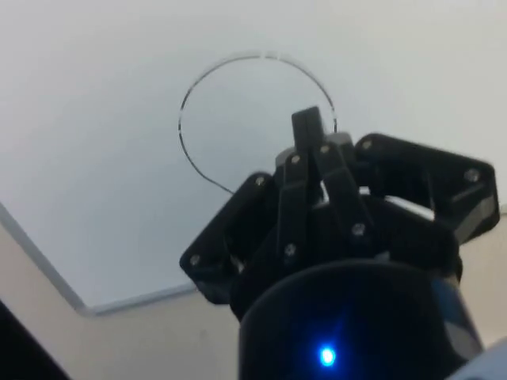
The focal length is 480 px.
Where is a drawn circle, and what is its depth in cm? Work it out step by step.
Location: (247, 87)
Edges: (184, 154), (312, 74)
Apparent size = sqrt((312 - 184)^2 + (154 - 74)^2) = 151 px
Physical size: about 14.8 cm
Distance = focal length * physical size / apparent size = 480 * 14.8 / 151 = 47.0 cm
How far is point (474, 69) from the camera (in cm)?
43.1
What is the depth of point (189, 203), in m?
0.52
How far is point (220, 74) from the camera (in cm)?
43.6
